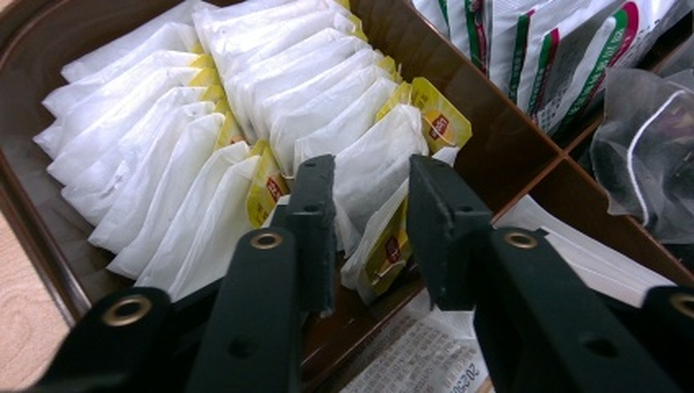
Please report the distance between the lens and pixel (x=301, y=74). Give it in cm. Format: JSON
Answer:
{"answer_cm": 12.3}
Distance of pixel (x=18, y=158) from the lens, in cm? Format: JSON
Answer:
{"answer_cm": 8.9}
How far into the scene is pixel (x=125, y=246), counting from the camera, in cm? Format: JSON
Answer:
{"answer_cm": 9.7}
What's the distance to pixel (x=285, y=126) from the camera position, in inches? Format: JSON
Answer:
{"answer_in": 4.6}
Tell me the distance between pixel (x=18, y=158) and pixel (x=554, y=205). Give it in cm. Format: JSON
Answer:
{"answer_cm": 15.3}
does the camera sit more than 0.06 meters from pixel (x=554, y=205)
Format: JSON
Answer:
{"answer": true}
